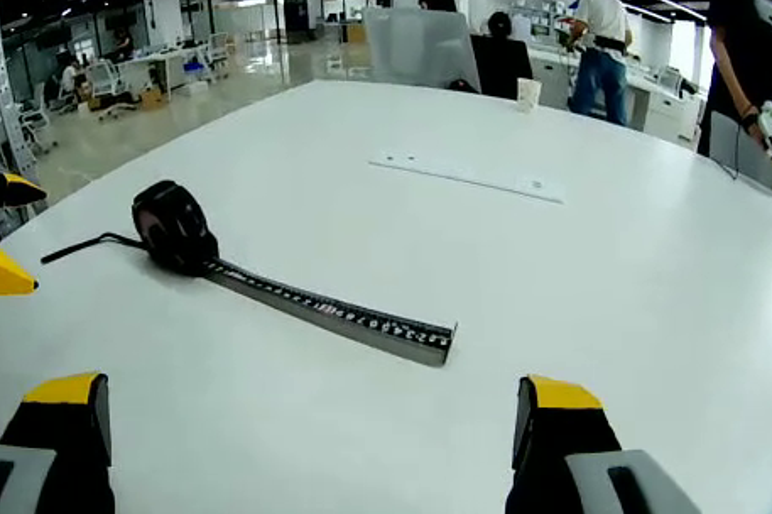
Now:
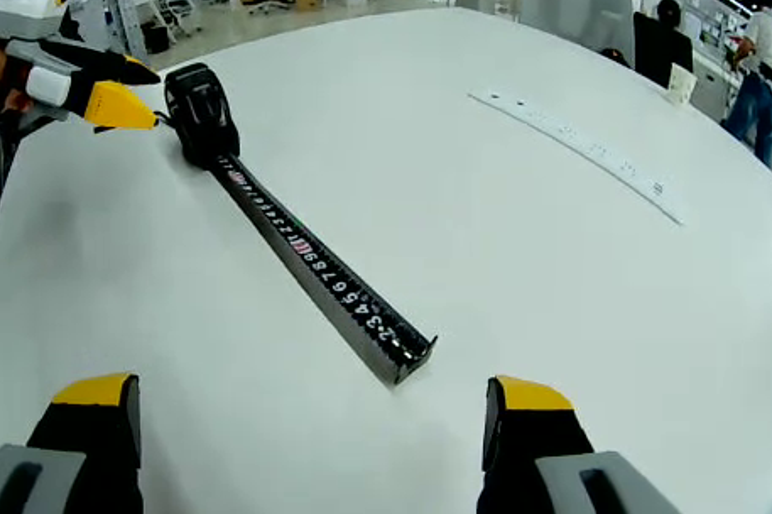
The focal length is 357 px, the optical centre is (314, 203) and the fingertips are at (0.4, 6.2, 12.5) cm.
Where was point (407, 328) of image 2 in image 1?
[434, 328]
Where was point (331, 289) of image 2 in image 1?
[371, 328]
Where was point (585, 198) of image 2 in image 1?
[489, 212]
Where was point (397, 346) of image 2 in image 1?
[433, 341]
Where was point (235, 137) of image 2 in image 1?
[214, 243]
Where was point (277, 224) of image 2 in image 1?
[297, 300]
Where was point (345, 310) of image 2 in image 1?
[387, 336]
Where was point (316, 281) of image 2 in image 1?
[356, 327]
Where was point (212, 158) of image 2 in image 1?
[200, 265]
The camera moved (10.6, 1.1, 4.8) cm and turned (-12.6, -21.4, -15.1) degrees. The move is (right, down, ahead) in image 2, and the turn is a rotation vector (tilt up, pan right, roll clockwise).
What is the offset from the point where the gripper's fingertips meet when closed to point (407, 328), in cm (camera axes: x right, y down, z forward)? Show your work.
Same point in image 1: (434, 328)
Lens distortion: small
Without the rotation = (434, 328) rotated by (12.6, 21.4, 15.1) degrees = (561, 310)
Disparity in x = 561 - 407 = 154 px
Pixels from centre = 561 - 314 = 247 px
Depth = (focal length * move right - pixels from centre * move ahead) / disparity = (357 * 10.6 - 247 * 4.8) / 154 = (3784.2 - 1185.6) / 154 = 2598.6 / 154 = 16.9 cm
Right of the camera ≈ 4.7 cm
Down from the camera ≈ 6.3 cm
Offset = (right, down, depth) - fingertips = (4.7, 6.3, 16.9) - (0.4, 6.2, 12.5) = (4.3, 0.1, 4.4) cm
Is that point where the fingertips would close? no
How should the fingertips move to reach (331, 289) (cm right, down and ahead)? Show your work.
Same point in image 1: (371, 328)
Lens distortion: small
Without the rotation = (371, 328) rotated by (12.6, 21.4, 15.1) degrees = (486, 284)
Disparity in x = 486 - 331 = 155 px
Pixels from centre = 486 - 314 = 172 px
Depth = (focal length * move right - pixels from centre * move ahead) / disparity = (357 * 10.6 - 172 * 4.8) / 155 = (3784.2 - 825.6) / 155 = 2958.6 / 155 = 19.1 cm
Right of the camera = (x - centre x) * depth / focal length = (331 - 314) * 19.1 / 357 = 0.9 cm
Down from the camera = (y - centre y) * depth / focal length = (289 - 203) * 19.1 / 357 = 4.6 cm
Offset = (right, down, depth) - fingertips = (0.9, 4.6, 19.1) - (0.4, 6.2, 12.5) = (0.5, -1.6, 6.6) cm
Is that point where the fingertips would close? no
